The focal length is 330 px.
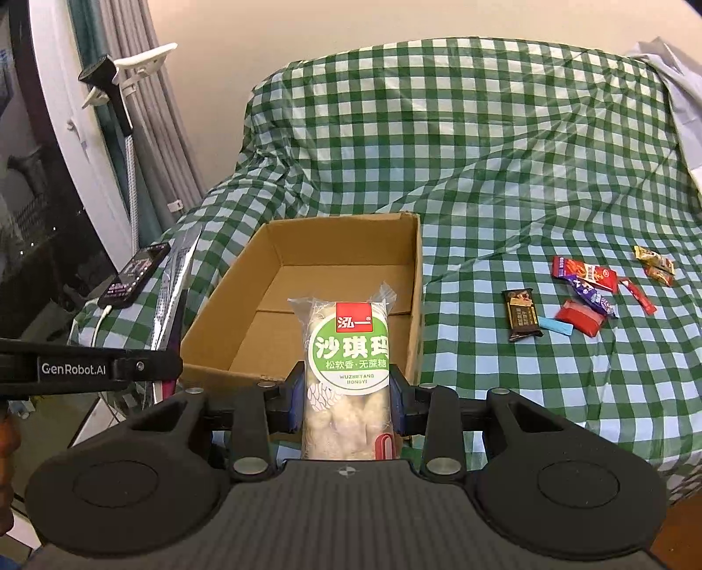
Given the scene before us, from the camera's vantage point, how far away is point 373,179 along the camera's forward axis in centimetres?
76.2

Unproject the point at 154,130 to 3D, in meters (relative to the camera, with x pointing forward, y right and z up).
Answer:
(0.836, -0.631, 0.527)

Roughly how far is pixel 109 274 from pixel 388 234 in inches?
46.08

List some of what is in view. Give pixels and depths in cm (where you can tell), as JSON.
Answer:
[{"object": "clear cake pack", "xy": [346, 373]}, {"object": "checked cloth", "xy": [482, 154], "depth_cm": 65.4}]

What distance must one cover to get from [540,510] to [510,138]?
2.523ft

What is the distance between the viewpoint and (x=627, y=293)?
44.1 cm

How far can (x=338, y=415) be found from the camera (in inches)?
4.52

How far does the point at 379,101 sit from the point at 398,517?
80.9 centimetres

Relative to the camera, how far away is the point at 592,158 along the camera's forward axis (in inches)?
22.30

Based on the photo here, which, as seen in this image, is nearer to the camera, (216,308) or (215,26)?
(216,308)

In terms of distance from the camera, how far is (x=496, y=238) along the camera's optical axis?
0.625 metres

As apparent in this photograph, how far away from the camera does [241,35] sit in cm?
74.5

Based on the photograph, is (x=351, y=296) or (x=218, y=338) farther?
(x=351, y=296)

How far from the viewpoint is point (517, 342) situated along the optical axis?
436 millimetres

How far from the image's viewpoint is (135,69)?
1.918 ft

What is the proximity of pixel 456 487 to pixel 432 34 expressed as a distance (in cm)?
96.4

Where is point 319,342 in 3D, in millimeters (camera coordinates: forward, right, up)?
(134, -12, -21)

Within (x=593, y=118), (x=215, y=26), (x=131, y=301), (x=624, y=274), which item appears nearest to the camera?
(x=131, y=301)
